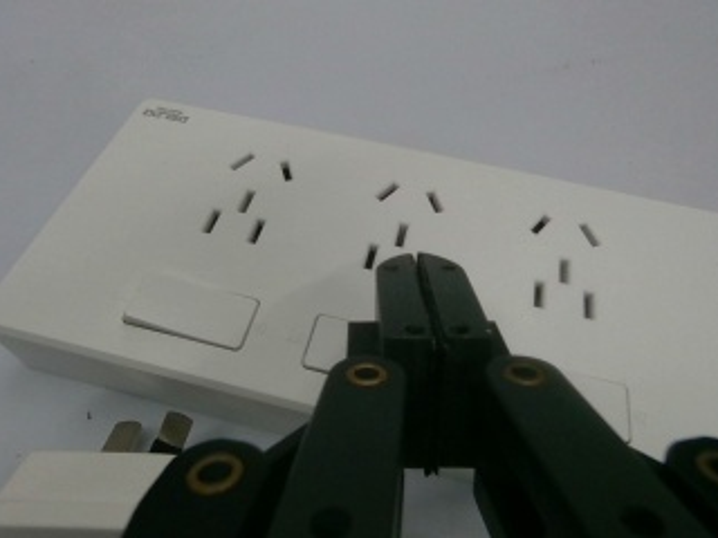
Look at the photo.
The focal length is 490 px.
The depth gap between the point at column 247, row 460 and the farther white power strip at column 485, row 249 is 7cm.
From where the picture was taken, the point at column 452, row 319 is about 8cm away.
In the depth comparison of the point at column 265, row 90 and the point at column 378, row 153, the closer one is the point at column 378, row 153.
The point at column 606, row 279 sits 13cm from the camera.
